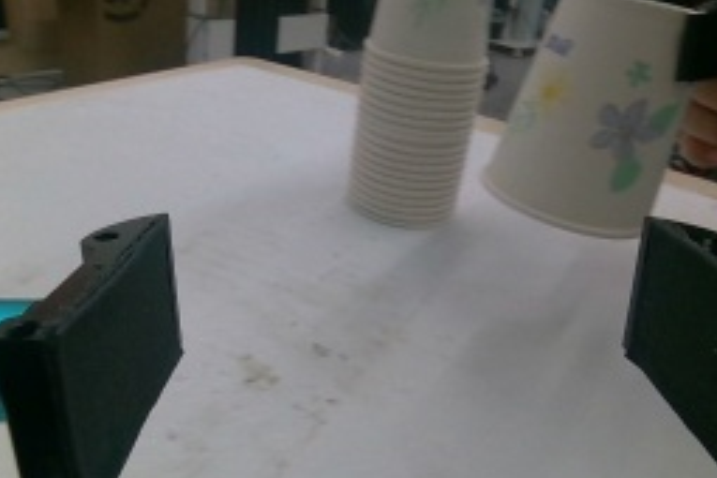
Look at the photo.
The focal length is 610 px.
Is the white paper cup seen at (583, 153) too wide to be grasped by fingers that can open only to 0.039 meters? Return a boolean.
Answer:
true
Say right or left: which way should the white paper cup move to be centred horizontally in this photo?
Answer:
left
